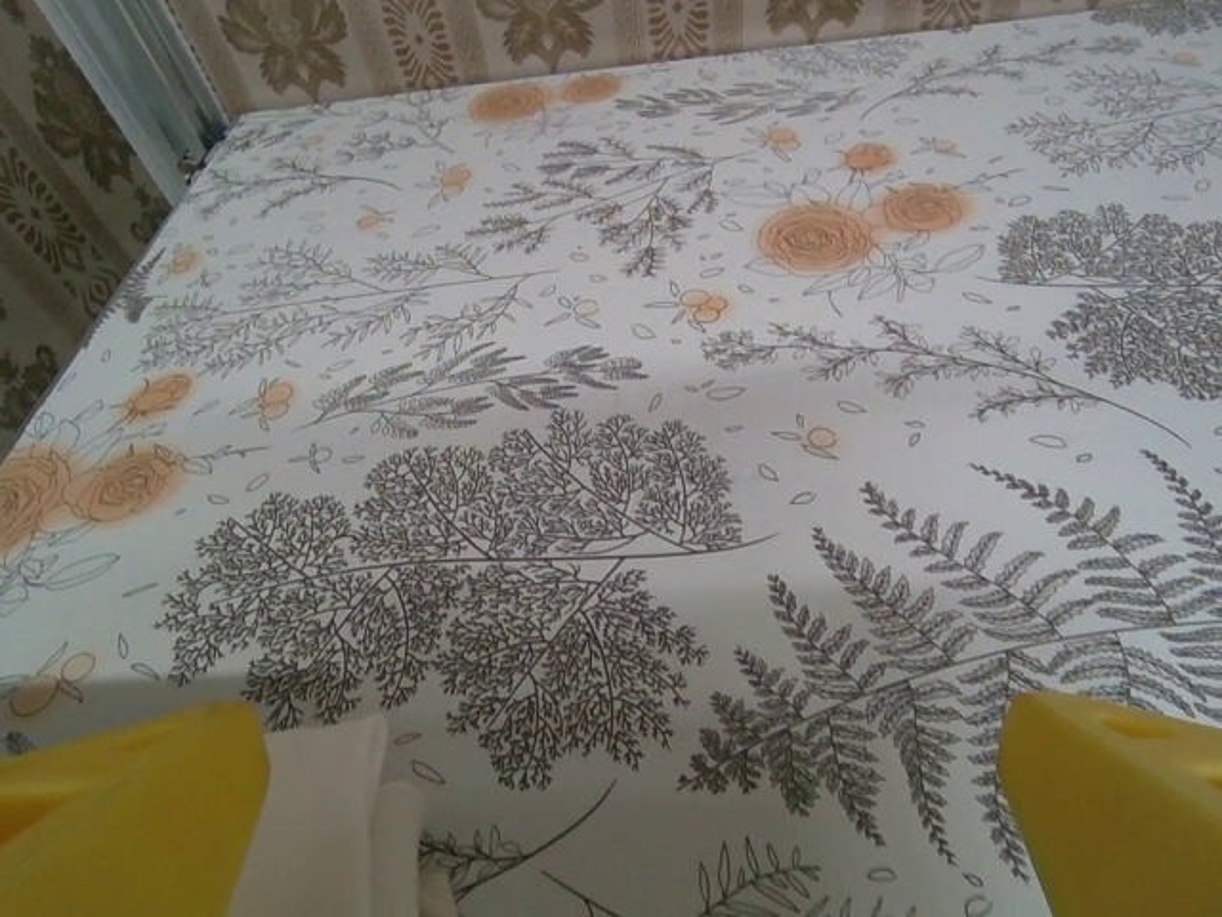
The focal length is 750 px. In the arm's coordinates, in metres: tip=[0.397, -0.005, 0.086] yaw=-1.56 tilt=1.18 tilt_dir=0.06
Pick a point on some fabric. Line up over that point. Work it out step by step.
Fabric: pixel (673, 434)
Where the gripper would land: (672, 868)
Offset right in the picture ≈ 0.006 m
Offset up in the picture ≈ 0.112 m
Picture right, in the arm's axes = (cos(yaw), sin(yaw)) = (cos(-1.56), sin(-1.56)) = (0.011, -1.000)
Picture up, in the arm's axes = (-sin(yaw), cos(yaw)) = (1.000, 0.011)
Move = offset right × picture right + offset up × picture up = 0.006 × (0.011, -1.000) + 0.112 × (1.000, 0.011) = (0.112, -0.005) m
Target = tip + move = (0.397, -0.005) + (0.112, -0.005) = (0.509, -0.010) m
Distance to move = √(0.112² + (-0.005)²) = 0.112 m
Already lined up (within 0.02 m)? 0.112 ≥ 0.02, so no
